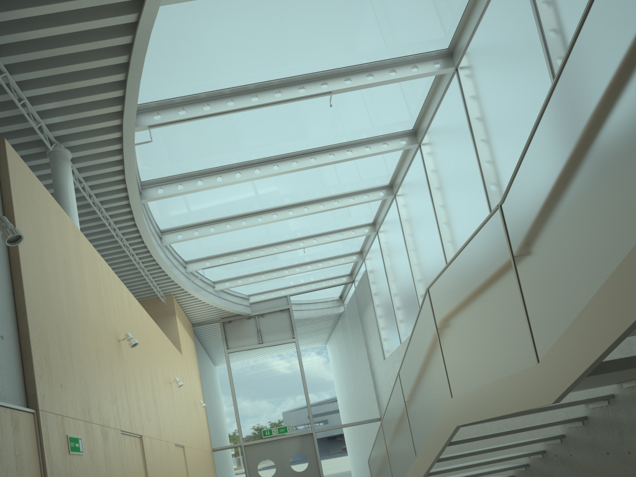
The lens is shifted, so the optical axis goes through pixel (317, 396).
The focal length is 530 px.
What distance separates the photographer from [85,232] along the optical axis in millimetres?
7970

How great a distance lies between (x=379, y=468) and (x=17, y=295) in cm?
580

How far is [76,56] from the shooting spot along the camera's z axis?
15.8 feet

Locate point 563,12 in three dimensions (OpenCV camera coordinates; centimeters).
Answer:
(217, -339, 465)

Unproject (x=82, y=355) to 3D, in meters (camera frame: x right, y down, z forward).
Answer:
(-2.15, -0.37, 4.83)

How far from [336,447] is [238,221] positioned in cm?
693

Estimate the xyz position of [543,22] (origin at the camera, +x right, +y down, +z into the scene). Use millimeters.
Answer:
(2112, -3512, 4950)

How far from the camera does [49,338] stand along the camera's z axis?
4.10 metres

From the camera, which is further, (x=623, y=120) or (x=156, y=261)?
(x=156, y=261)

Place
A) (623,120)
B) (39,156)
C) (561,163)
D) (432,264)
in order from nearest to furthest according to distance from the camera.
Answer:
1. (623,120)
2. (561,163)
3. (39,156)
4. (432,264)

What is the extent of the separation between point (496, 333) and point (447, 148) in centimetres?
506

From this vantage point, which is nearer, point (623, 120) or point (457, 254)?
point (623, 120)

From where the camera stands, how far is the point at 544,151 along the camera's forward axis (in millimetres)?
2674

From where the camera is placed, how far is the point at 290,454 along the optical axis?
1448 cm

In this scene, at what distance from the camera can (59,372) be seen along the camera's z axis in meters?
4.19

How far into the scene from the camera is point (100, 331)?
555 cm

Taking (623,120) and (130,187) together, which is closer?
(623,120)

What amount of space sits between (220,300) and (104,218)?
5.60 metres

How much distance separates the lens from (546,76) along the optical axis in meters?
5.03

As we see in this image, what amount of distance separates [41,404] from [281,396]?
10.9m

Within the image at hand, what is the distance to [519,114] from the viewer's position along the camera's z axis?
18.3ft

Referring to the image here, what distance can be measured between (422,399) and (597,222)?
3.16 meters

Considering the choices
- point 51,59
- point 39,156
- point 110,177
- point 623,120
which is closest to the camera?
point 623,120
